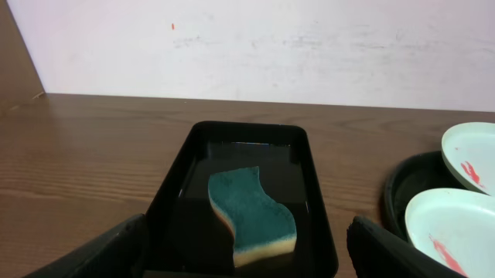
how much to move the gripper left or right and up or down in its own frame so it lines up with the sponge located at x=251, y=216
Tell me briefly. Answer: The gripper should go 0.3 cm right and 12.2 cm down.
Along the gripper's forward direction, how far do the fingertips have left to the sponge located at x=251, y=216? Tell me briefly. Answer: That'd be 13.6 cm.
